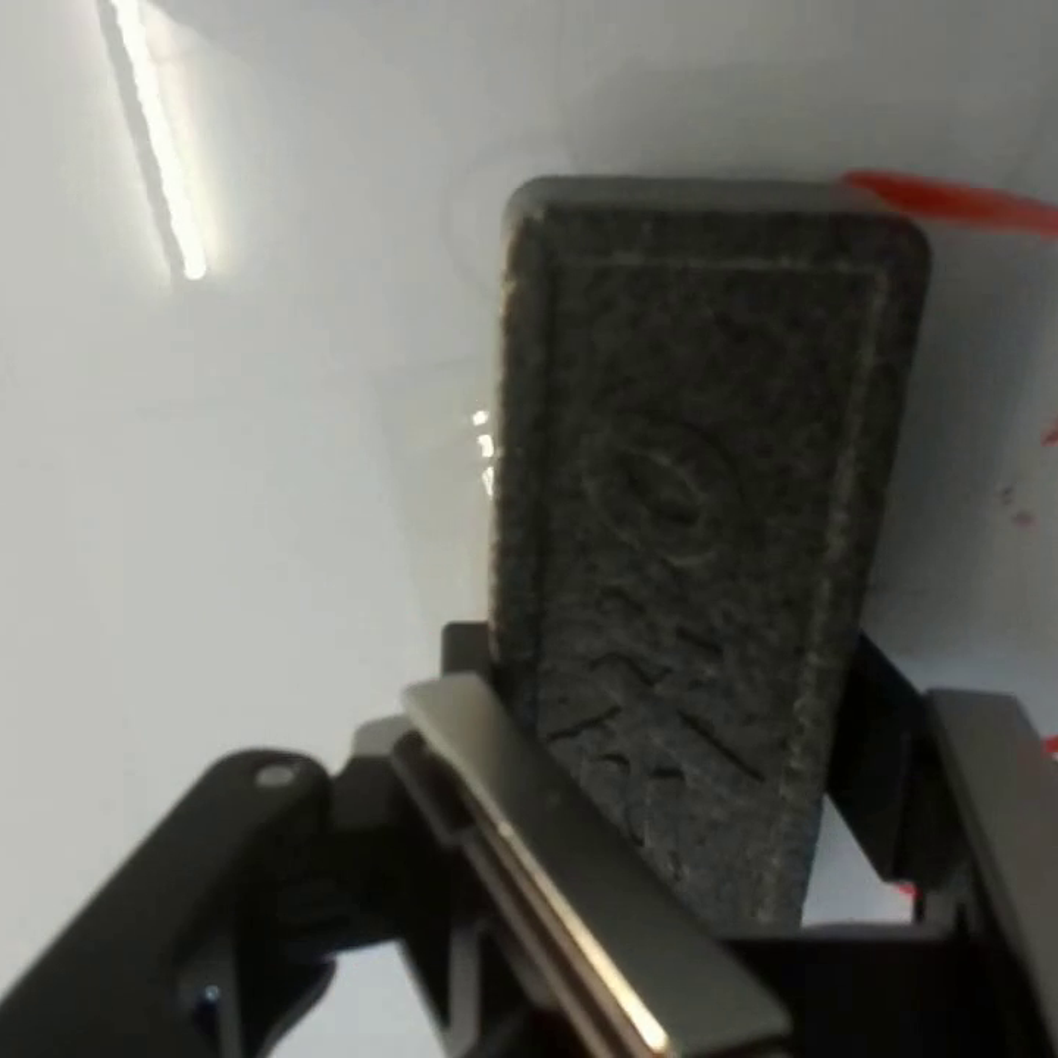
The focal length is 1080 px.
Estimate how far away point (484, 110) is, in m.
0.160
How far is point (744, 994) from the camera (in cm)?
7.3
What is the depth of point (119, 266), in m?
0.178
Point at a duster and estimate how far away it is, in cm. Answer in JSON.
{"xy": [701, 412], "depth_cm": 13.5}
